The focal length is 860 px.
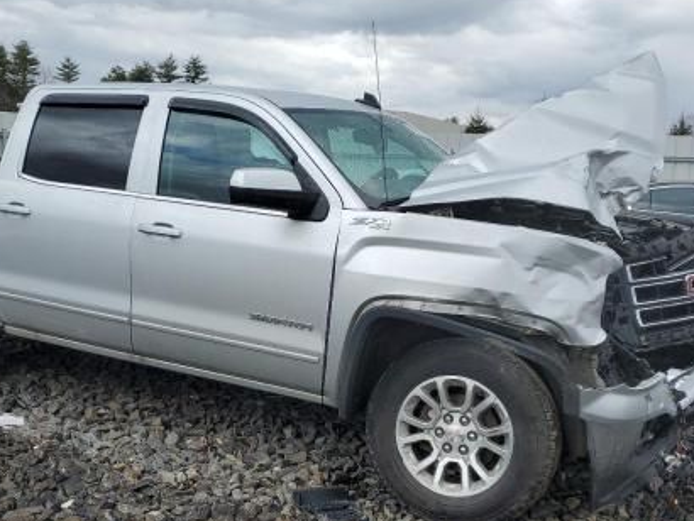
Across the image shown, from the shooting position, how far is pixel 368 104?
556 centimetres

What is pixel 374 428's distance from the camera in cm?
387

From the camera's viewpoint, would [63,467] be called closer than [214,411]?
Yes

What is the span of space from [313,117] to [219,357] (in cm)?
132

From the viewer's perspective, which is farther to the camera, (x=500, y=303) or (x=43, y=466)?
(x=43, y=466)

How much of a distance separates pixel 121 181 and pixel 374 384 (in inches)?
69.3

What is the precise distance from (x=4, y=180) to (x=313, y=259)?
214 centimetres

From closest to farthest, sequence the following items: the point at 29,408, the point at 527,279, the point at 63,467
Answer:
the point at 527,279, the point at 63,467, the point at 29,408

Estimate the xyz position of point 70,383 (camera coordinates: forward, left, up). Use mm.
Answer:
(5508, 1802, -798)

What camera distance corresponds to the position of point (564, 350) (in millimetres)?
3574

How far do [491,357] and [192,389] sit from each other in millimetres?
2437

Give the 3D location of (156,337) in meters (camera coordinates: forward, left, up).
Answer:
(4.43, 0.99, -0.40)

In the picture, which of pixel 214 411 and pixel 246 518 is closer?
pixel 246 518

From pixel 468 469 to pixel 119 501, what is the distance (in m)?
1.59

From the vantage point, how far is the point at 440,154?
5.13 meters

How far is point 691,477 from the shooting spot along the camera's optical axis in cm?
446

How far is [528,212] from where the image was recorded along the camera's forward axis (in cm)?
394

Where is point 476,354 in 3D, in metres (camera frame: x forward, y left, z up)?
(3.62, -0.54, -0.39)

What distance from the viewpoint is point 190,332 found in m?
4.31

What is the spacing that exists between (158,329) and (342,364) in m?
1.09

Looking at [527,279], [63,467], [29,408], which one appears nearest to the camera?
[527,279]

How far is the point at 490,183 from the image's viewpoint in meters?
3.80

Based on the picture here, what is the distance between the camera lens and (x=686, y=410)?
3802 millimetres
